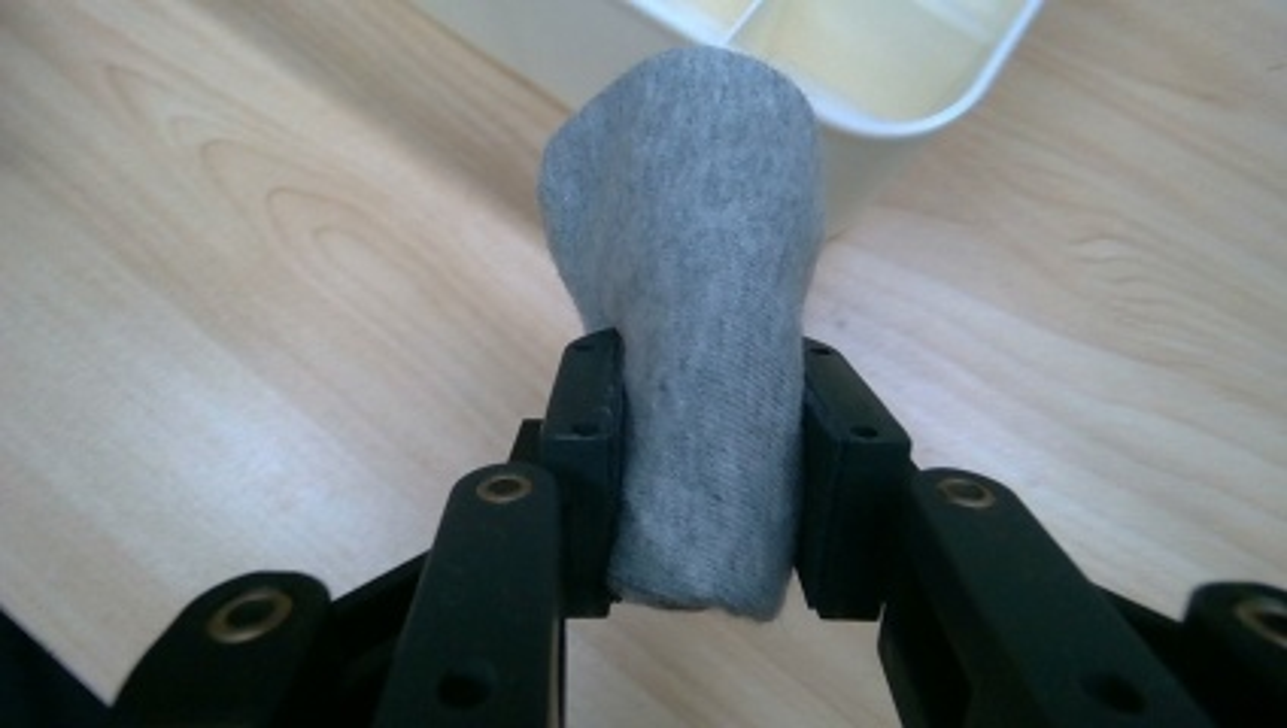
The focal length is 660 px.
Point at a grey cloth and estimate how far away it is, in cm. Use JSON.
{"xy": [681, 186], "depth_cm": 8.2}
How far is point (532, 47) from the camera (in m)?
0.190
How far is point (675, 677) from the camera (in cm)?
18.4
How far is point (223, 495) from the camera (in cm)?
19.3
